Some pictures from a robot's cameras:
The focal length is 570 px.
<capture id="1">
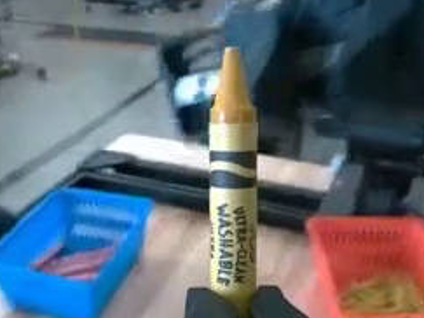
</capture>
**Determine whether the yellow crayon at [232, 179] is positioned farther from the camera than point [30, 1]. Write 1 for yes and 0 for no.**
0

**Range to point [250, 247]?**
9.8 cm.

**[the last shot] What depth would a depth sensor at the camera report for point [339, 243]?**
55.4 cm.

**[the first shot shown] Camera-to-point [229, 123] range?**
9.6 cm.

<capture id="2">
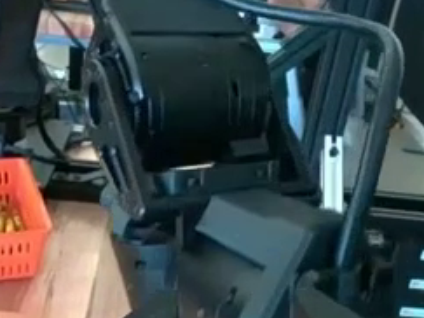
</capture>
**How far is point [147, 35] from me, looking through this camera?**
23.8 cm.

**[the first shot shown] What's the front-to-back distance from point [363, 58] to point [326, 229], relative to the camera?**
34.4 cm.

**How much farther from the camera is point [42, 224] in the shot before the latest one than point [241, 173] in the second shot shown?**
34.0 cm.

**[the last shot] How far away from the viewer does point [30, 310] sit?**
46.4 cm.

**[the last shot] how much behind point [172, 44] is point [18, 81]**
33.4 cm.

